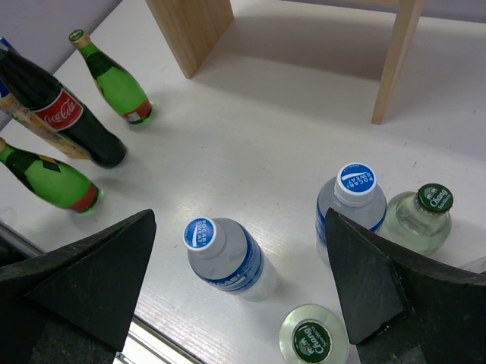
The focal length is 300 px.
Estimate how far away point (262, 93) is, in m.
0.565
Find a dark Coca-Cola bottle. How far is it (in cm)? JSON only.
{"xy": [38, 90], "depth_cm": 40.1}
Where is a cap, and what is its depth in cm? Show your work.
Pixel: (355, 185)
Endpoints: (351, 206), (359, 163)
Apparent size = √((359 − 351)² + (206 − 163)²) = 44 px
Actual size ≈ 3.5 cm
Distance = focal length × actual size / apparent size = 300 × 3.5 / 44 = 23.9 cm
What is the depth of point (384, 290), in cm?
8.2
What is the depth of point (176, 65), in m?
0.657
